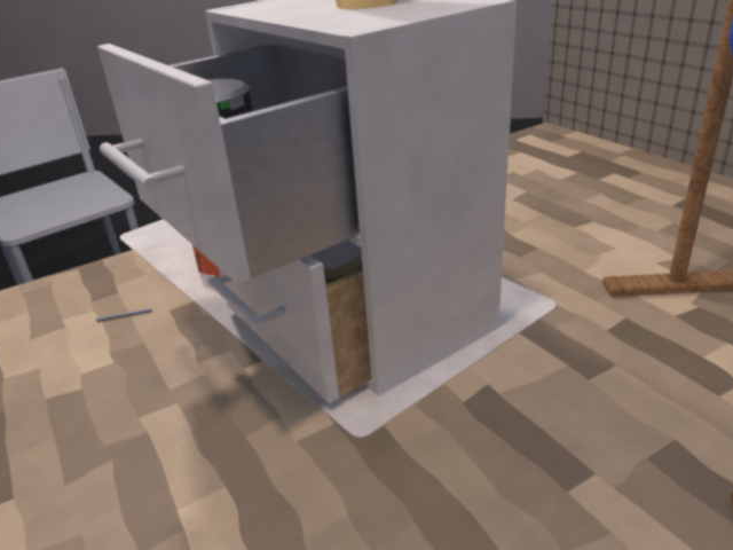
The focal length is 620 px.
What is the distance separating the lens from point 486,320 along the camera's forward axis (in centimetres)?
67.6

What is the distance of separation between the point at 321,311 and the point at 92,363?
319 millimetres

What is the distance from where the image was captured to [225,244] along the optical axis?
18.28 inches

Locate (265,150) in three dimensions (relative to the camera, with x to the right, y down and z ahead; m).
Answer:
(-0.074, -0.091, 0.448)

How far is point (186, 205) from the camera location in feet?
1.672

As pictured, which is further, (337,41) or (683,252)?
(683,252)

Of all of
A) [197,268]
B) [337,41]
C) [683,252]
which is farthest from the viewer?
[197,268]

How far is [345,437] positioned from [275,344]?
0.139 metres

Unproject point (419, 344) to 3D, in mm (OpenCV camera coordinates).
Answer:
(53, 70, 621)

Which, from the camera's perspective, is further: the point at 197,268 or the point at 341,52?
the point at 197,268

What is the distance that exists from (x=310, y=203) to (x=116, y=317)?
0.401 metres

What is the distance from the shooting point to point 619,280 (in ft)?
2.441

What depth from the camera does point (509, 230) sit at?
2.933ft

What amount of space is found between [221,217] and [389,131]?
150 millimetres

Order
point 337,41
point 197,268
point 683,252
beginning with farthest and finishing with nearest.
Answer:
1. point 197,268
2. point 683,252
3. point 337,41

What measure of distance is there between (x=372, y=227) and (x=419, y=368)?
0.186 m

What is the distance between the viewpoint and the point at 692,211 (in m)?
0.684

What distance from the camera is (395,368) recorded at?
0.613 meters

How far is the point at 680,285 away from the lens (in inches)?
28.62

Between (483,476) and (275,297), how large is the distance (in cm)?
25.4

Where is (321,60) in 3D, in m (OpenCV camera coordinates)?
(-0.043, -0.204, 0.584)

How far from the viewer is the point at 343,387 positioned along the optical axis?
600mm
